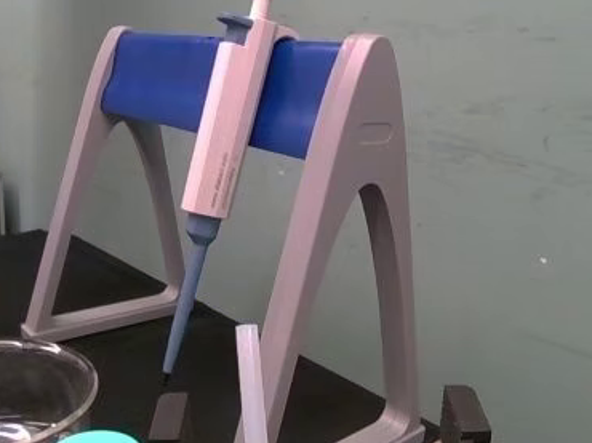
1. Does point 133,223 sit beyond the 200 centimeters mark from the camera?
No
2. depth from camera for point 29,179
156.5 centimeters
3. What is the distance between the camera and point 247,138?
37.1 centimeters
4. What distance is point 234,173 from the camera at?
36.9 centimeters
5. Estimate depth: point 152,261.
121.4 centimeters
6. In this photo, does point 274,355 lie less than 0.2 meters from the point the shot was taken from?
No
